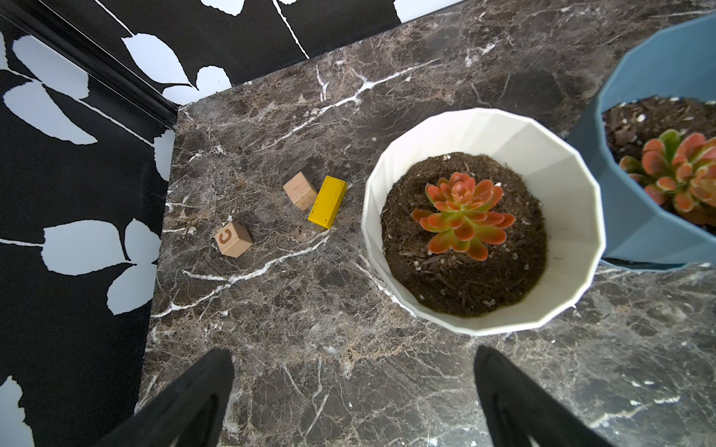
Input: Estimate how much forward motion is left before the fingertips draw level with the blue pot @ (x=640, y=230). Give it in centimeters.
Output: 6.8 cm
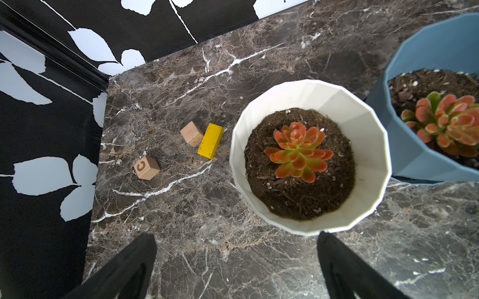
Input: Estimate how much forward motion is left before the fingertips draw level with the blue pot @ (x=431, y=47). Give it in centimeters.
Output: 13.3 cm
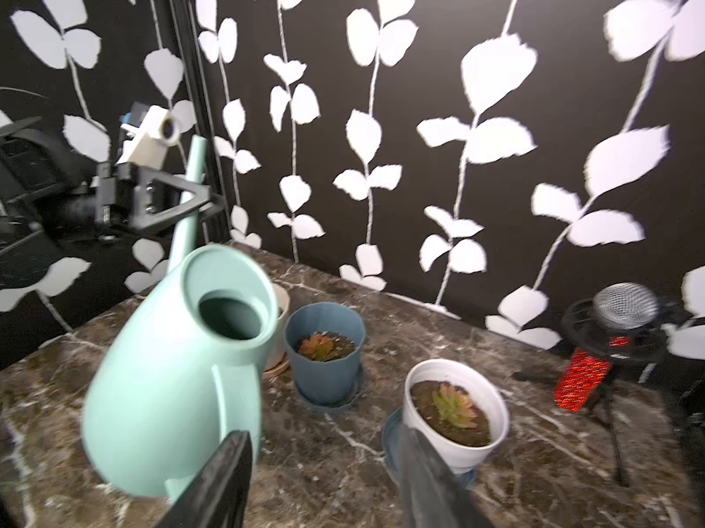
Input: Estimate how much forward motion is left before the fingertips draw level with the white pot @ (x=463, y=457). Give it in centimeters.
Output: 16.7 cm
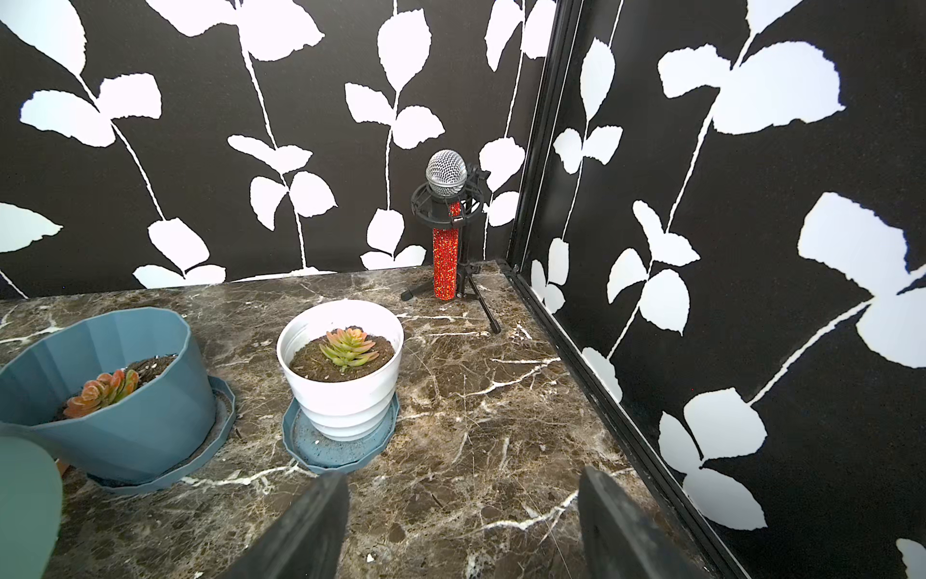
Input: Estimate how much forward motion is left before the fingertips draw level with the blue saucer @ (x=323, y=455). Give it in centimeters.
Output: 19.6 cm
